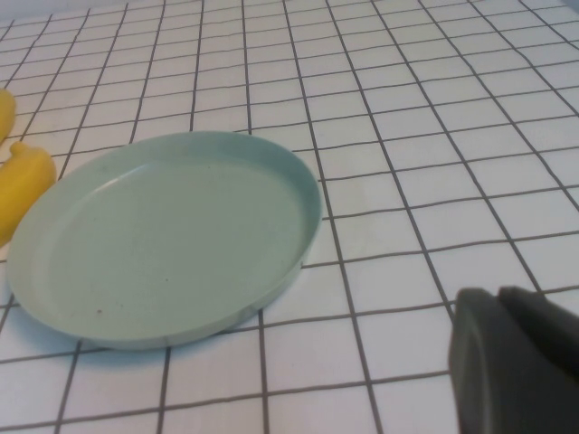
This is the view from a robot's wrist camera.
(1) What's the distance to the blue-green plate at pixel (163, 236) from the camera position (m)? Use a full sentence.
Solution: Seen from the camera, the blue-green plate at pixel (163, 236) lies at a depth of 0.350 meters.
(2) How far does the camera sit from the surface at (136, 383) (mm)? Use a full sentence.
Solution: The distance from the camera to the surface at (136, 383) is 270 millimeters.
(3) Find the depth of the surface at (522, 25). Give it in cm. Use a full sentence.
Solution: From the lens, the surface at (522, 25) is about 53.5 centimeters away.
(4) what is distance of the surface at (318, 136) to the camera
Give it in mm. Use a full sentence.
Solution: The surface at (318, 136) has a depth from the camera of 426 millimeters.
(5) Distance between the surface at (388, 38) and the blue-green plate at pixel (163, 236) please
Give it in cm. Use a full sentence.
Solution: The direct distance between the surface at (388, 38) and the blue-green plate at pixel (163, 236) works out to 33.2 centimeters.
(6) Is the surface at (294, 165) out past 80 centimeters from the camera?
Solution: No.
